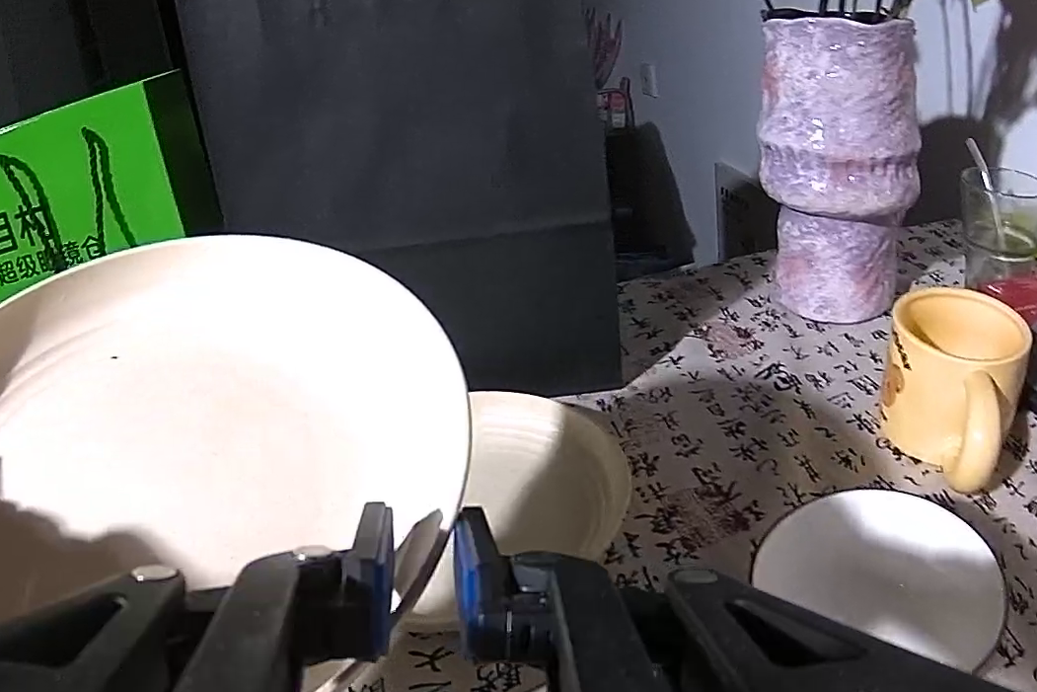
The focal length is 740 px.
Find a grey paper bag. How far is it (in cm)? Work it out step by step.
Pixel: (401, 151)
Endpoints: (220, 204), (605, 140)
Apparent size = √((605 − 220)² + (204 − 140)²) = 390 px
Actual size ≈ 26.2 cm
Depth = focal length × actual size ÷ apparent size = 740 × 26.2 ÷ 390 = 49.7 cm
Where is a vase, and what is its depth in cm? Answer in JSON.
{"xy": [840, 171], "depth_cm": 47.3}
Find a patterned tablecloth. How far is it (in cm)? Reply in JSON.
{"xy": [716, 427], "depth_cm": 46.1}
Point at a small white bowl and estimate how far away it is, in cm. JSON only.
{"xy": [879, 576], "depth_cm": 27.7}
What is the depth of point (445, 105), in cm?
44.6
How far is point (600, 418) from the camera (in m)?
0.496
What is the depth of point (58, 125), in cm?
45.2
